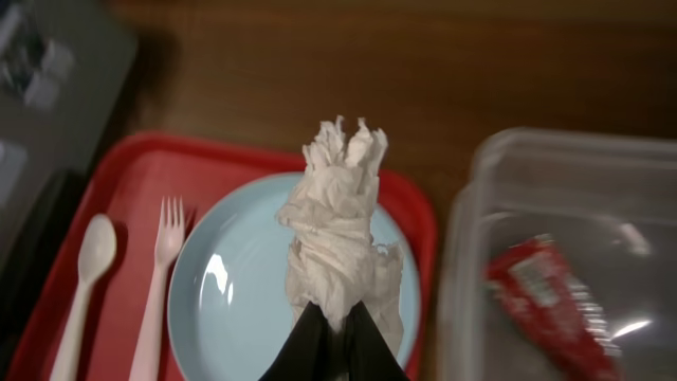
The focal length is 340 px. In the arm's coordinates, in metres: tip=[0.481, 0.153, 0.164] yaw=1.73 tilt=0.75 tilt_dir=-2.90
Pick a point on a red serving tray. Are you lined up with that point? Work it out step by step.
Red serving tray: pixel (156, 165)
Spot straight below the gripper: (353, 306)
Offset right in the picture ~ -0.180 m
Offset up in the picture ~ 0.120 m
Picture right, in the arm's axes = (cos(yaw), sin(yaw)) = (cos(1.73), sin(1.73)) = (-0.159, 0.987)
Picture up, in the arm's axes = (-sin(yaw), cos(yaw)) = (-0.987, -0.159)
Move = offset right * picture right + offset up * picture up = -0.180 * (-0.159, 0.987) + 0.120 * (-0.987, -0.159) = (-0.090, -0.197) m
Goal = tip + move = (0.481, 0.153) + (-0.090, -0.197) = (0.391, -0.044) m
Distance to move = sqrt((-0.090)**2 + (-0.197)**2) = 0.217 m
Lined up (within 0.02 m)? 0.217 >= 0.02, so no
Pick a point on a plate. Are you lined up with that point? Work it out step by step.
Plate: pixel (229, 308)
Spot straight below the gripper: (353, 306)
Offset right in the picture ~ -0.097 m
Offset up in the picture ~ -0.003 m
Picture right, in the arm's axes = (cos(yaw), sin(yaw)) = (cos(1.73), sin(1.73)) = (-0.159, 0.987)
Picture up, in the arm's axes = (-sin(yaw), cos(yaw)) = (-0.987, -0.159)
Move = offset right * picture right + offset up * picture up = -0.097 * (-0.159, 0.987) + (-0.003) * (-0.987, -0.159) = (0.018, -0.095) m
Goal = tip + move = (0.481, 0.153) + (0.018, -0.095) = (0.499, 0.058) m
Distance to move = sqrt(0.018**2 + (-0.095)**2) = 0.097 m
Lined up (within 0.02 m)? 0.097 >= 0.02, so no
